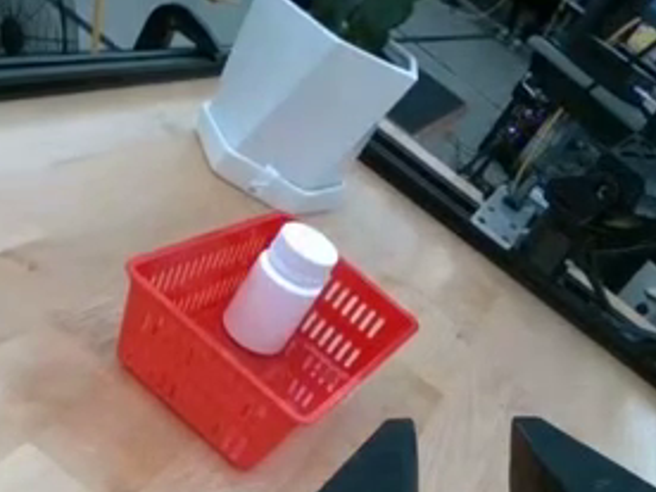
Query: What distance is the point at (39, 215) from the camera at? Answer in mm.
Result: 451 mm.
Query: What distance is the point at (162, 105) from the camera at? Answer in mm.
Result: 650 mm.
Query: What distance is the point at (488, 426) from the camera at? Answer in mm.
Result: 524 mm.
